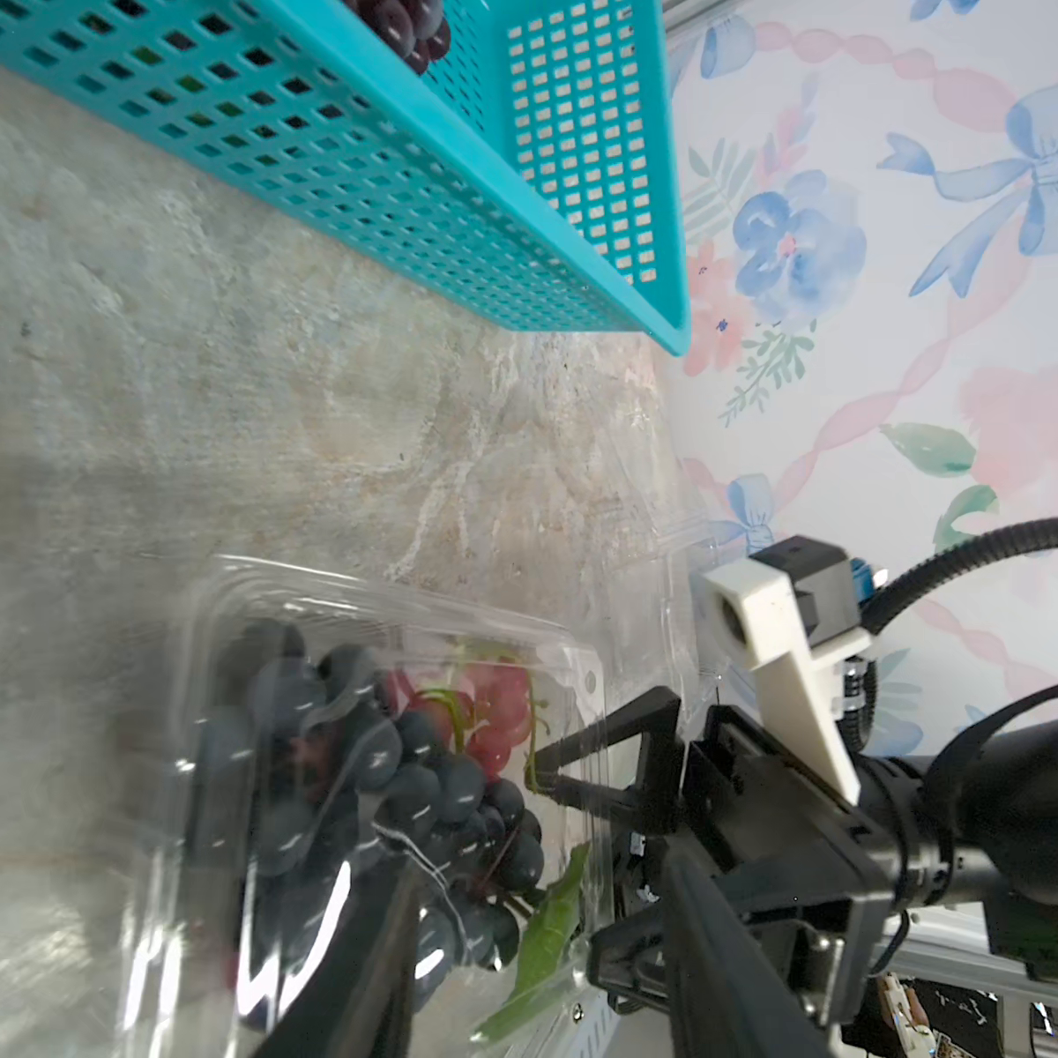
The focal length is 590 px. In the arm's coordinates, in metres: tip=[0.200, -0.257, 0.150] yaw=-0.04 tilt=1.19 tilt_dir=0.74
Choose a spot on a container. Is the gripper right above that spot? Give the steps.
Container: at (331, 674)
Spot straight below the gripper: (106, 805)
Offset right in the image ≈ 0.024 m
Offset up in the image ≈ 0.033 m
Image right, in the arm's axes = (cos(yaw), sin(yaw)) = (cos(-0.04), sin(-0.04)) = (0.999, -0.040)
Image up, in the arm's axes = (-sin(yaw), cos(yaw)) = (0.040, 0.999)
Move = offset right × image right + offset up × image up = 0.024 × (0.999, -0.040) + 0.033 × (0.040, 0.999) = (0.025, 0.032) m
New position = tip + move = (0.200, -0.257) + (0.025, 0.032) = (0.225, -0.225) m
Distance to move = √(0.025² + 0.032²) = 0.041 m
Lined up (within 0.02 m)? 0.041 ≥ 0.02, so no
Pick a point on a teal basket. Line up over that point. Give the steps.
Teal basket: at (489, 170)
Spot straight below the gripper: (106, 805)
Offset right in the image ≈ 0.019 m
Offset up in the image ≈ 0.158 m
Image right, in the arm's axes = (cos(yaw), sin(yaw)) = (cos(-0.04), sin(-0.04)) = (0.999, -0.040)
Image up, in the arm's axes = (-sin(yaw), cos(yaw)) = (0.040, 0.999)
Move = offset right × image right + offset up × image up = 0.019 × (0.999, -0.040) + 0.158 × (0.040, 0.999) = (0.025, 0.157) m
New position = tip + move = (0.200, -0.257) + (0.025, 0.157) = (0.225, -0.100) m
Distance to move = √(0.025² + 0.157²) = 0.159 m
Lined up already (within 0.02 m)? 0.159 ≥ 0.02, so no
